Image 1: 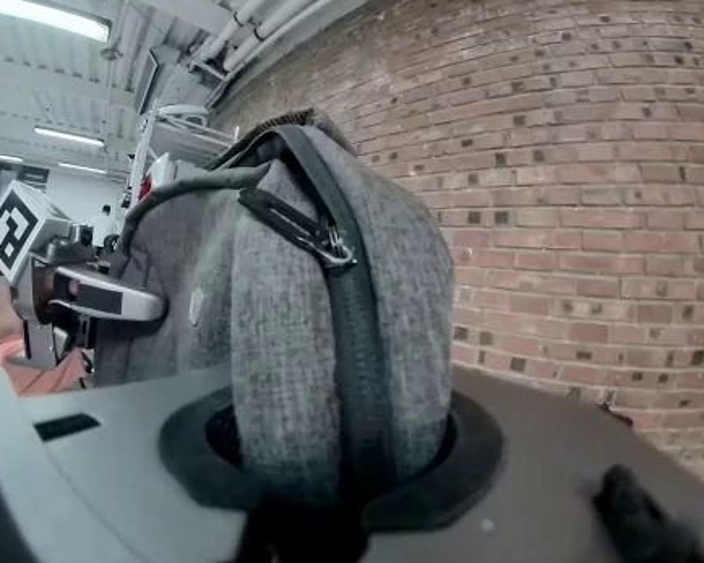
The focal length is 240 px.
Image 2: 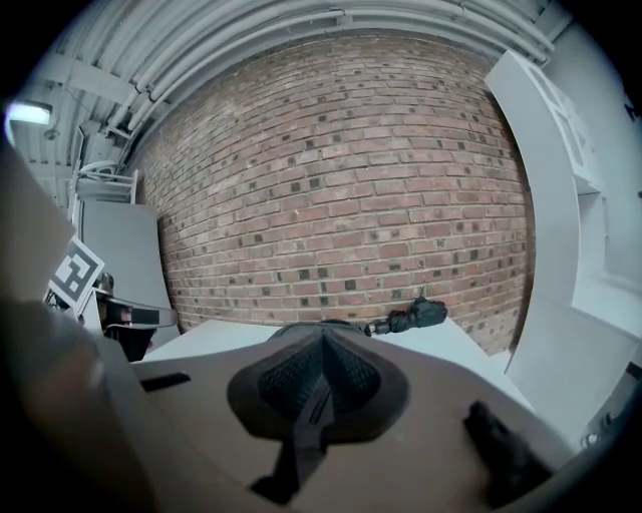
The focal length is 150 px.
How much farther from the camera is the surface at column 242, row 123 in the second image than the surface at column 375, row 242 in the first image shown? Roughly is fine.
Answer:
514 mm
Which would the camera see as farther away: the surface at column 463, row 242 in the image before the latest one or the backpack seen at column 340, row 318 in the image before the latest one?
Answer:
the surface at column 463, row 242 in the image before the latest one
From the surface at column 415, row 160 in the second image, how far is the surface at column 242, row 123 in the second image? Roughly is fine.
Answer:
861 mm
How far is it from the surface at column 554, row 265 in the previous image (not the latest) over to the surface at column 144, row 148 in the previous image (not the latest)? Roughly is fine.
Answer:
1980 mm
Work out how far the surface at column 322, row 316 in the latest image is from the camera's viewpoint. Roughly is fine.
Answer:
622 mm
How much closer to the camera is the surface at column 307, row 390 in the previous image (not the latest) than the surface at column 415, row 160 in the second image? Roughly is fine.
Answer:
418 mm
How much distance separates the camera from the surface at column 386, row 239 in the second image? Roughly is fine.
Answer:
545 mm
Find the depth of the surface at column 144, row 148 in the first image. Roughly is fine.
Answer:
1023 mm
